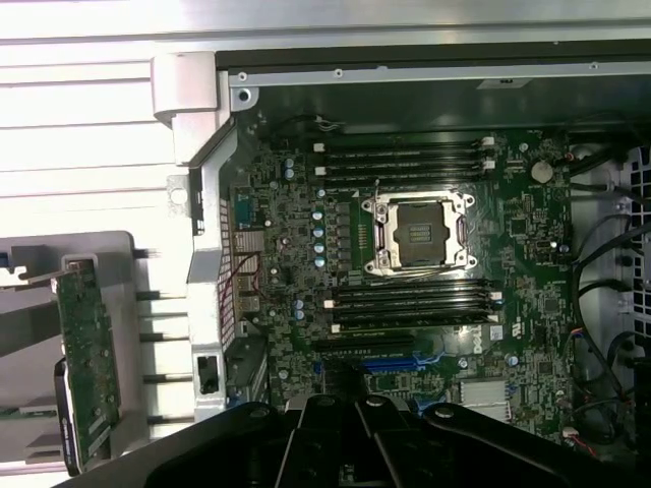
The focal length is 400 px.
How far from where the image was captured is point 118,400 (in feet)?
1.160

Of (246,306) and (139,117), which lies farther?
(139,117)

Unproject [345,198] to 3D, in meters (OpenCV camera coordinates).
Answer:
(0.018, -0.044, 0.357)

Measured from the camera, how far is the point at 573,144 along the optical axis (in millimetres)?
371

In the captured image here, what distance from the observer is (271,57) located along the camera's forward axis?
20.5 centimetres

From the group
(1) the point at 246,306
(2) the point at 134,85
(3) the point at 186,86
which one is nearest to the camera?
(3) the point at 186,86

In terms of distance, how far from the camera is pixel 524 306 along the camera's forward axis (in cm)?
36.7

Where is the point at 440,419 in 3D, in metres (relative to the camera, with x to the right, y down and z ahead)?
(0.029, 0.043, 0.099)

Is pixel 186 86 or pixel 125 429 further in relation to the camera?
pixel 125 429

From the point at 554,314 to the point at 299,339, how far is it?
0.777ft

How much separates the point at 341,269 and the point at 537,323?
0.620ft

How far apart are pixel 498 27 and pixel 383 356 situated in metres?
0.322

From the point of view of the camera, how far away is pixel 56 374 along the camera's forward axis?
0.293m

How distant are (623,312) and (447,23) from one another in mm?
323

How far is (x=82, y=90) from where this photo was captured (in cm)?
36.7

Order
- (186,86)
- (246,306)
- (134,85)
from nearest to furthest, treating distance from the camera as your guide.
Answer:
(186,86) < (246,306) < (134,85)

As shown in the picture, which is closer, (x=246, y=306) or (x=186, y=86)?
(x=186, y=86)

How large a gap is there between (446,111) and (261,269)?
197 mm

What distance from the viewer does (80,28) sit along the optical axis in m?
0.365

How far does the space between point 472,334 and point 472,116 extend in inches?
7.54

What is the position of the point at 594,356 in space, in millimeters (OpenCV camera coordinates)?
(256, 102, 376)

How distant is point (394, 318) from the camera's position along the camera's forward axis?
14.19 inches

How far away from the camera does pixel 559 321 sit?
36.8 centimetres
